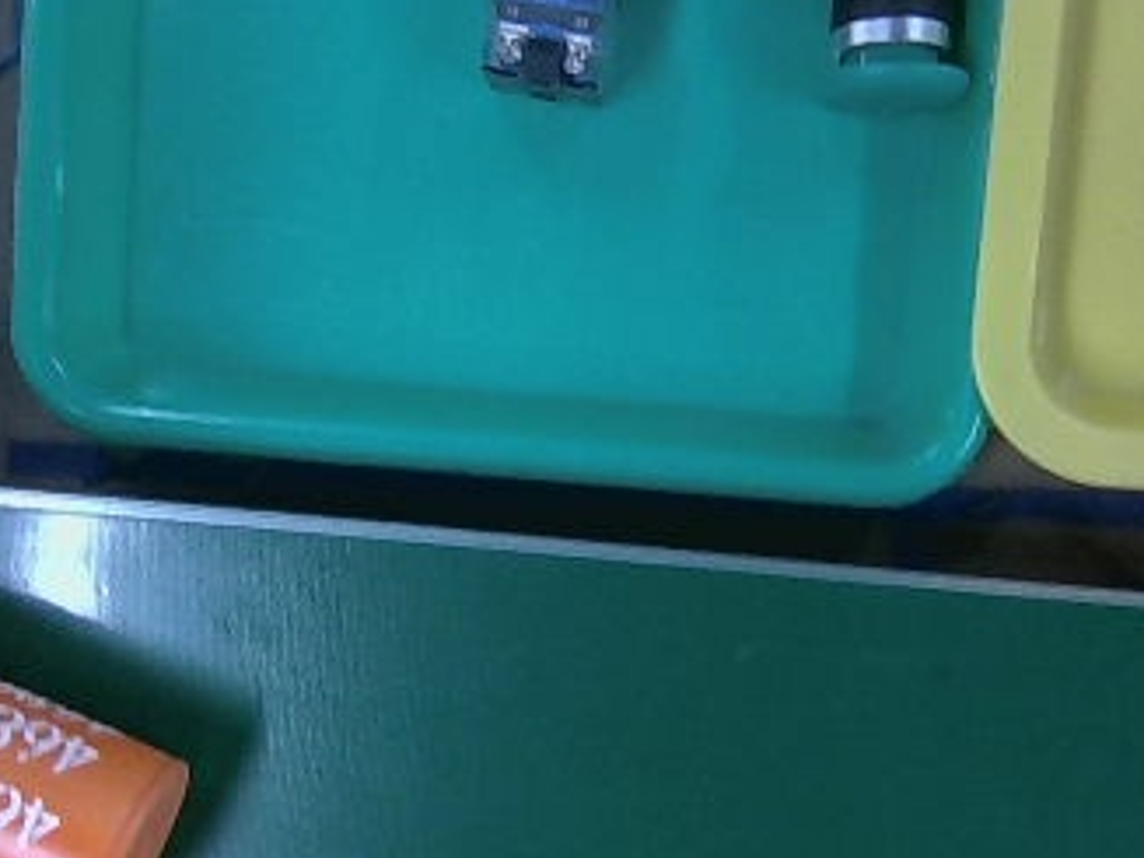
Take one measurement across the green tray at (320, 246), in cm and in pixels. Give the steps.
Actual span: about 24.3 cm
Edge pixels: (26, 82), (988, 123)
Apparent span = sqrt((988 - 26)^2 + (123 - 82)^2) = 963 px
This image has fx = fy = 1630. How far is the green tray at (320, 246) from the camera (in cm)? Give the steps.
Depth = focal length * actual span / apparent span = 1630 * 24.3 / 963 = 41.1 cm
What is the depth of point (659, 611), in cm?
37.4
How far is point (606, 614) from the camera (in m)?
0.375
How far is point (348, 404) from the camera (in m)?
0.426
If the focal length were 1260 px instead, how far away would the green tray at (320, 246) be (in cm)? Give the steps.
Depth = focal length * actual span / apparent span = 1260 * 24.3 / 963 = 31.8 cm
